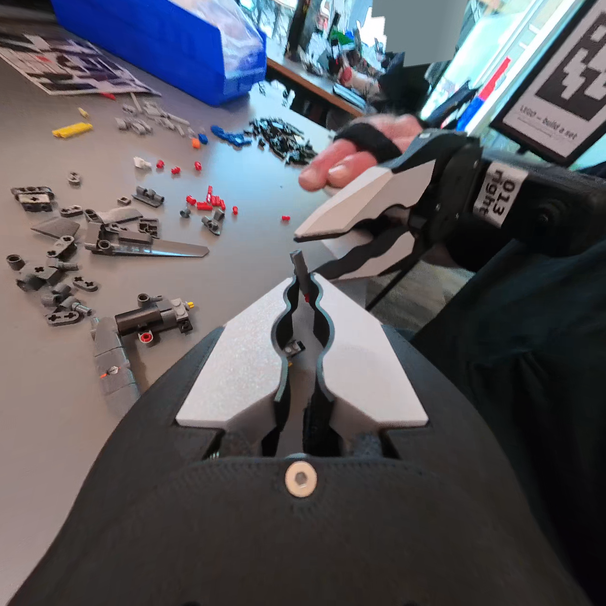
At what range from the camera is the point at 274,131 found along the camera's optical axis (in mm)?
464

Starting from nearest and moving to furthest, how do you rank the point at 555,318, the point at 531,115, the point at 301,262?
1. the point at 301,262
2. the point at 555,318
3. the point at 531,115

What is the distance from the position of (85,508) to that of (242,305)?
0.571 feet

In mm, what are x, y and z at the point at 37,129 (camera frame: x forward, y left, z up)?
(252, 264, 172)

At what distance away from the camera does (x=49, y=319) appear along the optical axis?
0.507 ft

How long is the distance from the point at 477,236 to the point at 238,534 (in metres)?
0.39

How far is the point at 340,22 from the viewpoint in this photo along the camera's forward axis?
2260 millimetres

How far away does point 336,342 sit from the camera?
0.285 ft

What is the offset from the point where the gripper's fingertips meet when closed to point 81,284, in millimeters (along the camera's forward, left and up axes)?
(21, 151, -3)

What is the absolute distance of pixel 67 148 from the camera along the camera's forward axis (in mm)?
251

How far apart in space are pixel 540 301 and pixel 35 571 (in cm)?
30.9

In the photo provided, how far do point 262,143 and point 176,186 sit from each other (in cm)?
20.5

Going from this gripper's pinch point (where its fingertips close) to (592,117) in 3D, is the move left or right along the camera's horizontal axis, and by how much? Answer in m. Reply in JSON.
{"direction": "right", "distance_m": 0.668}

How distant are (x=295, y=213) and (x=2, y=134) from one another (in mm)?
287

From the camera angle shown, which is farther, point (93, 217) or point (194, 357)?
point (93, 217)

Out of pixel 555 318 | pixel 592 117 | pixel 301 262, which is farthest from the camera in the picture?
pixel 592 117

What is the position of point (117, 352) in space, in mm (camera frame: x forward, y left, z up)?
(147, 107, -29)

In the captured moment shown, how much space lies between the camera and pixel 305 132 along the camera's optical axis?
0.55 m

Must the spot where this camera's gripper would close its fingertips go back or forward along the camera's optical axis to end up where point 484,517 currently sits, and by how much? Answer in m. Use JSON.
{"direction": "back", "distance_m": 0.107}

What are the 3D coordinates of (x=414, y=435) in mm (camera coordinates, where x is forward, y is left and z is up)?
(60, -27, -31)

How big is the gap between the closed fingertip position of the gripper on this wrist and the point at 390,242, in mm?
77

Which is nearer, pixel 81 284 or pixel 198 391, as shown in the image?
pixel 198 391

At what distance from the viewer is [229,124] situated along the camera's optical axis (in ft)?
1.40

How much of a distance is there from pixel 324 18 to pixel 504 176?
3940 mm

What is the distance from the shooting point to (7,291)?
0.517ft

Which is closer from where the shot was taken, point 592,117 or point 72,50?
point 72,50

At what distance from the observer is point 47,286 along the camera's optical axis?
0.547 feet
